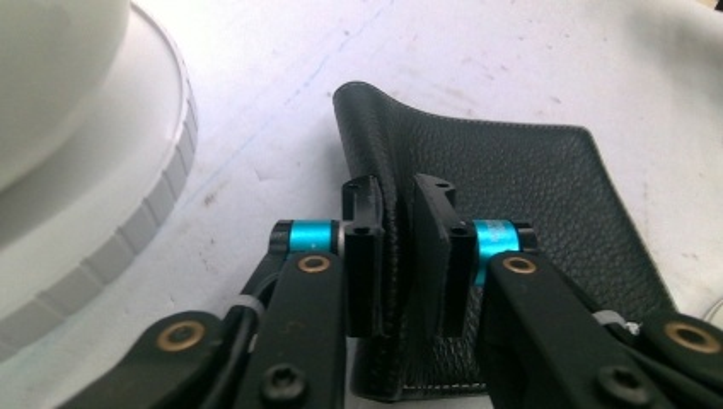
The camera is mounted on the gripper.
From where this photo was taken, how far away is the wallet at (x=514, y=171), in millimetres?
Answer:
134
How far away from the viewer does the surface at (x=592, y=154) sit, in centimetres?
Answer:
15.1
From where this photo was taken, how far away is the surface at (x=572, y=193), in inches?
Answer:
5.3
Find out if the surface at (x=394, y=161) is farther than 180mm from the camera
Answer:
No.
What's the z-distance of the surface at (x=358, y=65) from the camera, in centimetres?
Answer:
17.6
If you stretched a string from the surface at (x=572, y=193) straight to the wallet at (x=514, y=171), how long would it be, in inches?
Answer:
0.9
